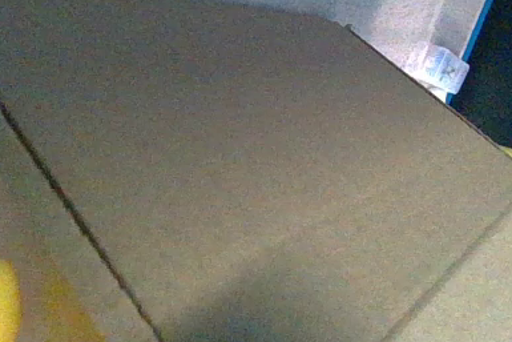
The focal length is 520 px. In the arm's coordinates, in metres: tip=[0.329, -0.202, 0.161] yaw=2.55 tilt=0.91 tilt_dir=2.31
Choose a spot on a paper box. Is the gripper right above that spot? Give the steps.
Paper box: pixel (240, 180)
Where the gripper would land: (105, 165)
Error right in the picture: about 0.032 m
Error up in the picture: about -0.022 m
Picture right, in the arm's axes = (cos(yaw), sin(yaw)) = (cos(2.55), sin(2.55)) = (-0.830, 0.558)
Picture up, in the arm's axes = (-sin(yaw), cos(yaw)) = (-0.558, -0.830)
Move = error right * picture right + error up * picture up = 0.032 * (-0.830, 0.558) + (-0.022) * (-0.558, -0.830) = (-0.014, 0.036) m
Goal = tip + move = (0.329, -0.202) + (-0.014, 0.036) = (0.315, -0.166) m
Length of the move = sqrt((-0.014)^2 + 0.036^2) = 0.039 m
Lined up (within 0.02 m)? 0.039 >= 0.02, so no
